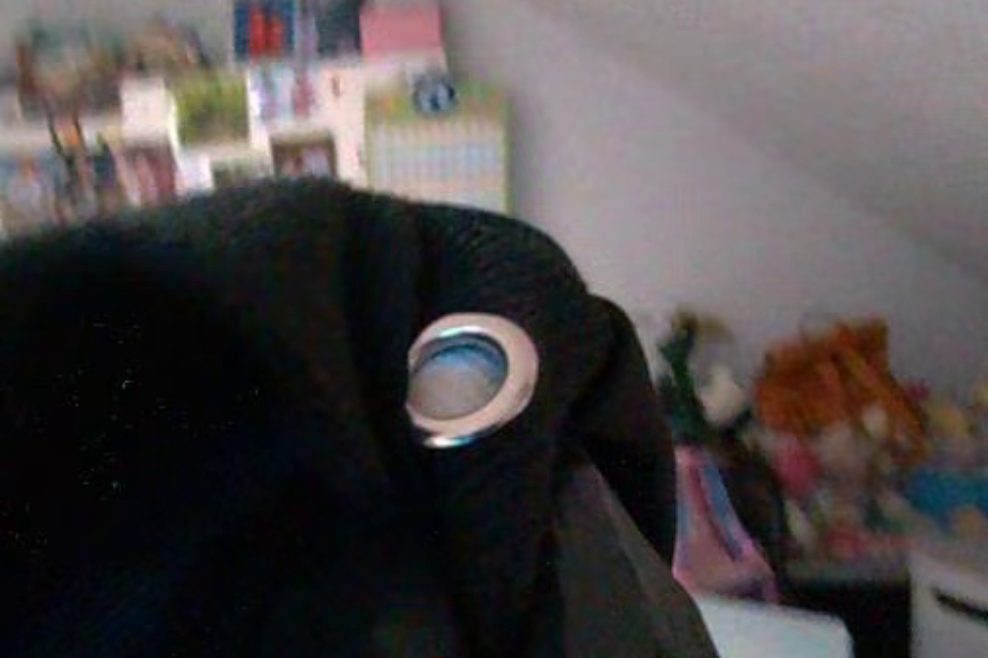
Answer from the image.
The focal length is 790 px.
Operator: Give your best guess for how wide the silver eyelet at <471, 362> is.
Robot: 1.1 cm
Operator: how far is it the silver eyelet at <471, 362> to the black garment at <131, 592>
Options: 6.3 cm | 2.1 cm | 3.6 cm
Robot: 3.6 cm
